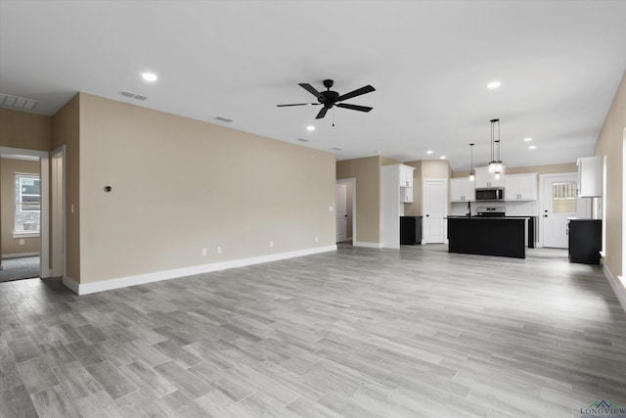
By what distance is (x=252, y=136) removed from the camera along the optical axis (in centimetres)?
664

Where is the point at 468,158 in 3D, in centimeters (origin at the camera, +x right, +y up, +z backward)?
(488, 160, -965)

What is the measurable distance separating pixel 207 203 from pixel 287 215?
2130 mm

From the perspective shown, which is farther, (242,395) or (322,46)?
(322,46)

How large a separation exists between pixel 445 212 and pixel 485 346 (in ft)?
27.7

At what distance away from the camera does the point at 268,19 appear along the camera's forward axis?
2674mm

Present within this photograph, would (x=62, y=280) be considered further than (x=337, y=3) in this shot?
Yes

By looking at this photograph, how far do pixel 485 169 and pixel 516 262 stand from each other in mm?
4593

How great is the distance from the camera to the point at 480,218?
755 cm

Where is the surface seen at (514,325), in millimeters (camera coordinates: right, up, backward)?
(2018, -1163, -3061)

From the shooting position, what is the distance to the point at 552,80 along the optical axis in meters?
3.91

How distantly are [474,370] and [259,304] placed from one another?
7.85ft

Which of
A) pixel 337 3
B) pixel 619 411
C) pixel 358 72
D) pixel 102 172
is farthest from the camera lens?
pixel 102 172

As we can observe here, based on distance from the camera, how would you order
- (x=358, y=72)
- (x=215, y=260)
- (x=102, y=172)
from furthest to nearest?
(x=215, y=260)
(x=102, y=172)
(x=358, y=72)

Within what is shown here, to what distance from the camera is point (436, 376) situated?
2.14m

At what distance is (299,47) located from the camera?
3139mm

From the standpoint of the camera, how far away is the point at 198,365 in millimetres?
2314

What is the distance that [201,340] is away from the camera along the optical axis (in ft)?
9.08

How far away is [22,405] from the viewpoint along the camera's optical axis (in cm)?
187

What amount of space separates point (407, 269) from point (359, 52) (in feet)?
13.4

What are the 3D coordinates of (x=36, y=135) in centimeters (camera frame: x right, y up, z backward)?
(-468, 124, -519)

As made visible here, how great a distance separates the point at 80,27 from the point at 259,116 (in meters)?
2.88
